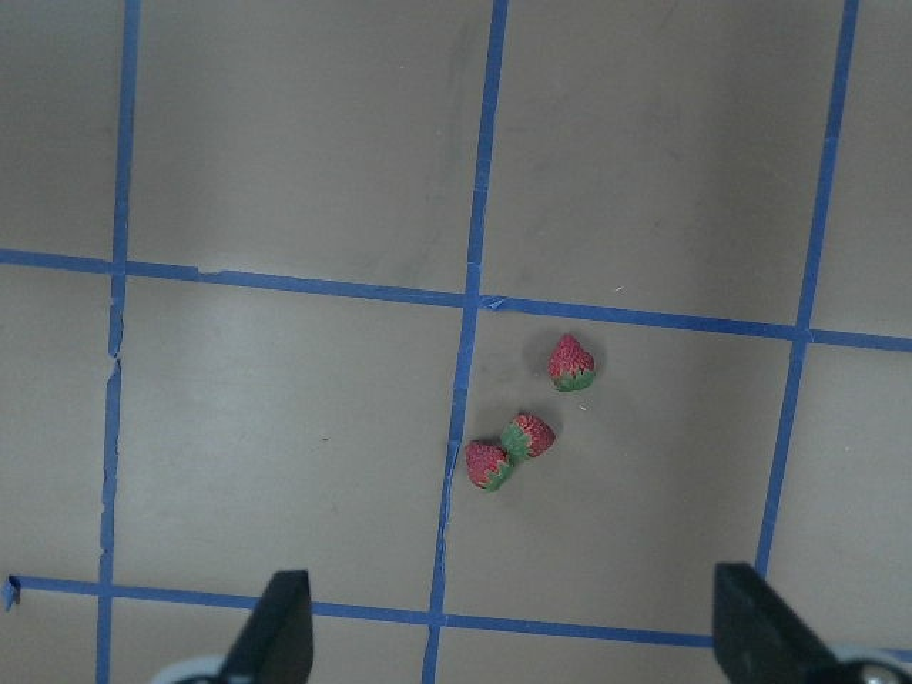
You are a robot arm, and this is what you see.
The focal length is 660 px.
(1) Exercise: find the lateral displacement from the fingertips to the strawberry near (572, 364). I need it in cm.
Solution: right 6.1
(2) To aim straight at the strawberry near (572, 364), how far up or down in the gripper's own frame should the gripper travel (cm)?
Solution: up 1.5
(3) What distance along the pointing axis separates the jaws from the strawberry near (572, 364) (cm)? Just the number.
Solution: 28.6
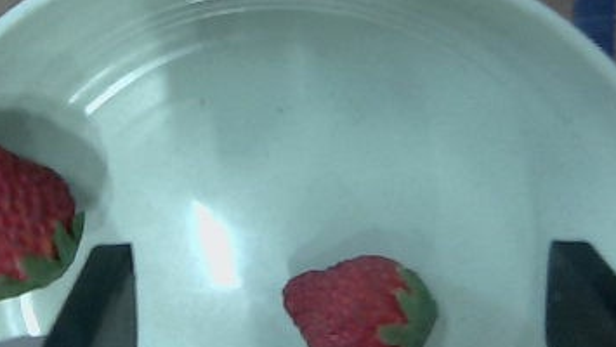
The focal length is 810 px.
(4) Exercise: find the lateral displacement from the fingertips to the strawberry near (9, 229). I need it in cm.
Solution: left 7.5
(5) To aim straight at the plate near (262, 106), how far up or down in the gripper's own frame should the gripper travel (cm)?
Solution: up 2.5
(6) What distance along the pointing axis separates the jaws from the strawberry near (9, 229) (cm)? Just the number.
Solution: 2.5
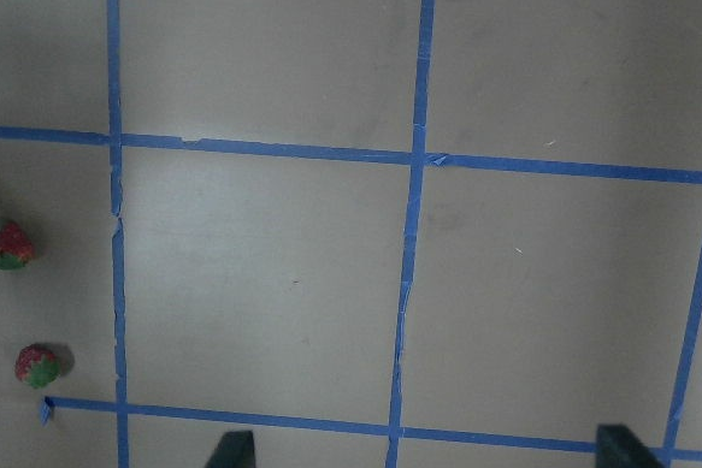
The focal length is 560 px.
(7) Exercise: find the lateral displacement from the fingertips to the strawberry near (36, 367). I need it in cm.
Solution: left 30.4
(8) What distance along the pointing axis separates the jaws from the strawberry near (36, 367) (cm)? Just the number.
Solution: 29.9
